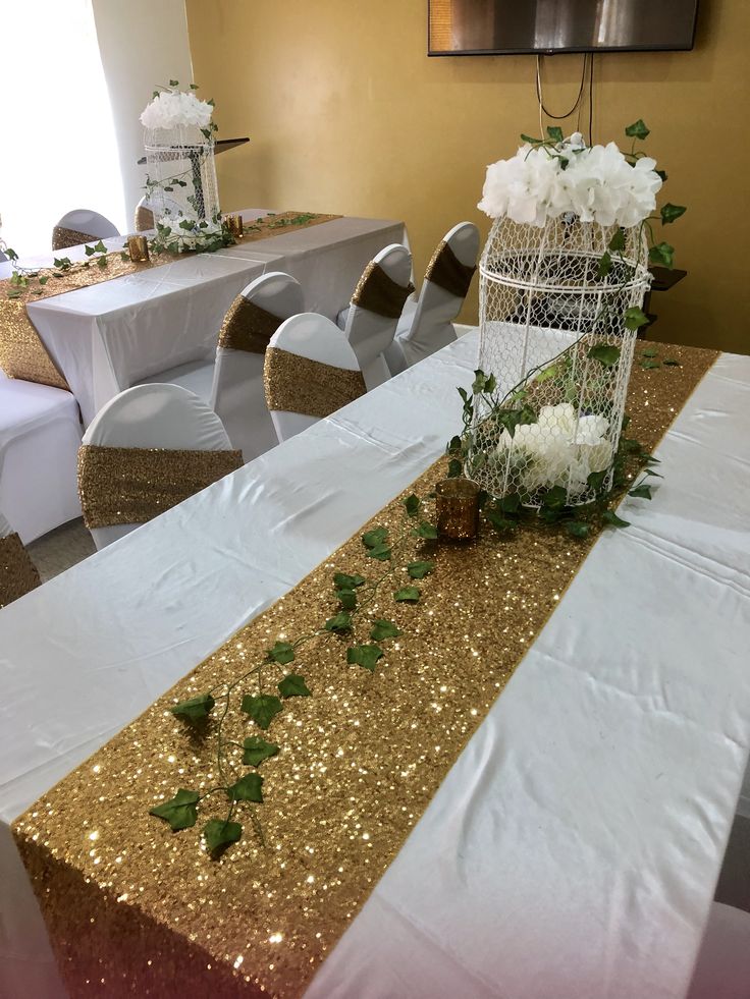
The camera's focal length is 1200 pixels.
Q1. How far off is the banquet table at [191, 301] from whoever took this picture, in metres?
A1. 4.09

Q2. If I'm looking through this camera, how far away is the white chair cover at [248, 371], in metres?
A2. 3.77

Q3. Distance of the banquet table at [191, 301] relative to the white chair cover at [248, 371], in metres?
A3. 0.48

